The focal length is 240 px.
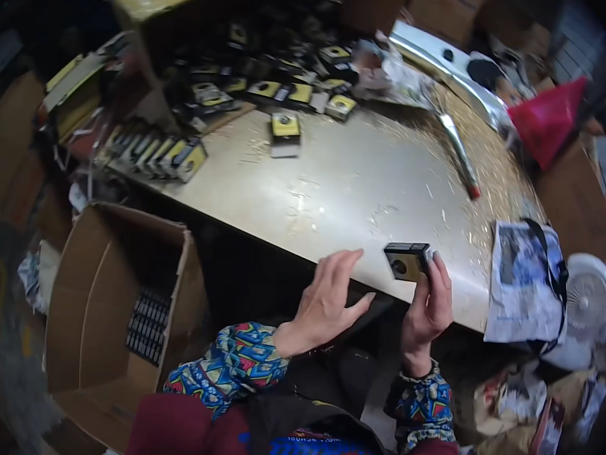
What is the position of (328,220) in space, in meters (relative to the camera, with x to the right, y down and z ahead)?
(0.044, -0.013, 0.416)

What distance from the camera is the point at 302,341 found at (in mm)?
297

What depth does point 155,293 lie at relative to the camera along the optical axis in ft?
2.430

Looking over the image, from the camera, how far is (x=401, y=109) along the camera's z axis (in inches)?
19.99

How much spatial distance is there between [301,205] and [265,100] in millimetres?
253

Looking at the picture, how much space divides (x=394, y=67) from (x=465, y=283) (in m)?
0.500

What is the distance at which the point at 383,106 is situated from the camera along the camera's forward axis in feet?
1.669

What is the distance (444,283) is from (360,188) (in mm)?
240

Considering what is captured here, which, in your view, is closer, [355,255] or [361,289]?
[355,255]

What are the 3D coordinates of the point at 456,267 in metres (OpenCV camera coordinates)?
(0.308, 0.077, 0.412)

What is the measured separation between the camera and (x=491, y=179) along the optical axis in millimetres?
502

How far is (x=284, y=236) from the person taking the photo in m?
0.397

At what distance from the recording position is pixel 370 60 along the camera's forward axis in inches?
20.47

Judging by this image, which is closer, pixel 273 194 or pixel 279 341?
pixel 279 341

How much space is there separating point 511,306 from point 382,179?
40.6cm

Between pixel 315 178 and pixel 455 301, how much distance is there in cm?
36.4

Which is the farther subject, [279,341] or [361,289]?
[361,289]

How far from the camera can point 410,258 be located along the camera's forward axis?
30.1 centimetres

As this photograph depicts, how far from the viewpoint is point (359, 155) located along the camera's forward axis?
1.546 ft

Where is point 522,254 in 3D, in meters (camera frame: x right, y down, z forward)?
(0.522, 0.055, 0.399)

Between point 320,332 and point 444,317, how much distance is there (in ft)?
0.543
